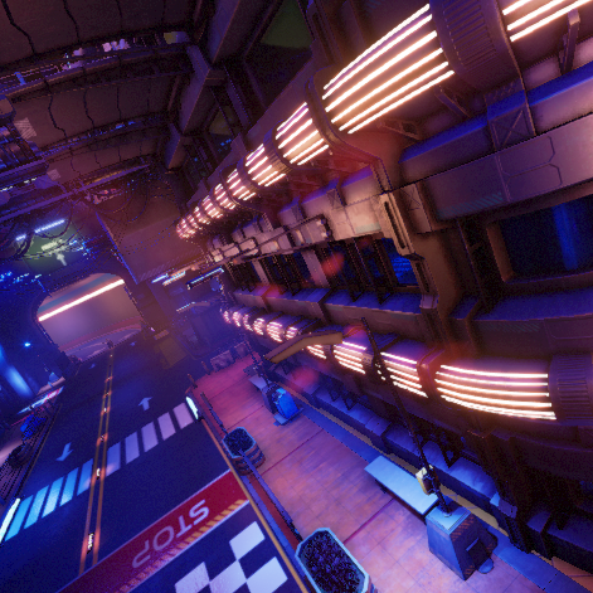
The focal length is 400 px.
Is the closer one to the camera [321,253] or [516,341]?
[516,341]

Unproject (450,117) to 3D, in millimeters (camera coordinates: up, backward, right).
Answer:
(2377, -5383, 2062)

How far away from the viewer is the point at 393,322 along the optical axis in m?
8.43

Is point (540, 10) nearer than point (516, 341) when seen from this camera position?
Yes

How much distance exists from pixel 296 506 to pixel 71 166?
14449 millimetres

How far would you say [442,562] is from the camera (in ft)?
27.4

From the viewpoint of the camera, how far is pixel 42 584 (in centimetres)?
1463

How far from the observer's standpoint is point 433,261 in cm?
644

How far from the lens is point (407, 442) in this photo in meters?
11.4

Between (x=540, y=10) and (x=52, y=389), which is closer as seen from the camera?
(x=540, y=10)

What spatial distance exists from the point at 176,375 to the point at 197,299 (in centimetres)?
720

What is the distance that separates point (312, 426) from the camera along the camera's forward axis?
15.9 m

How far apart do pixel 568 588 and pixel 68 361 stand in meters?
63.4

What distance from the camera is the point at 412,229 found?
20.4 ft

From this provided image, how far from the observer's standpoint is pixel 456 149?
17.5ft

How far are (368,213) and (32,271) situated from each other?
59.8 metres

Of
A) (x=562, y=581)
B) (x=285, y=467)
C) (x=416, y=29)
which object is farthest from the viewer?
(x=285, y=467)

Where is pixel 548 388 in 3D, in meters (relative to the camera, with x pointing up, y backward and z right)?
(-1.22, -5.08, 3.33)

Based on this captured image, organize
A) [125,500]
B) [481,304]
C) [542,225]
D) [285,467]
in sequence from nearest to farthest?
[542,225] → [481,304] → [285,467] → [125,500]

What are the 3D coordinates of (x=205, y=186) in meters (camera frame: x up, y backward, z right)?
(3.89, -14.83, -3.20)

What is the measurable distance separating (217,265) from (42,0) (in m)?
4.97

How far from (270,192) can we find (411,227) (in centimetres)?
412

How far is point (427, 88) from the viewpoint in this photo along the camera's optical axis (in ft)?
15.5
